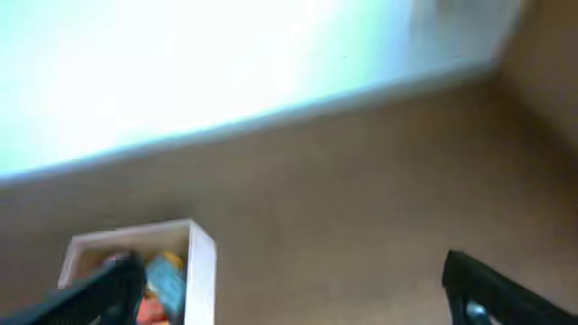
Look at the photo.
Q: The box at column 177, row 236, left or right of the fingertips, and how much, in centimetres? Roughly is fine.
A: 16 cm left.
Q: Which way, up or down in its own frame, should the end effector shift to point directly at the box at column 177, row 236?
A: Down.
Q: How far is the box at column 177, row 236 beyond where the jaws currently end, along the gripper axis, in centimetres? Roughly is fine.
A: 26 cm.
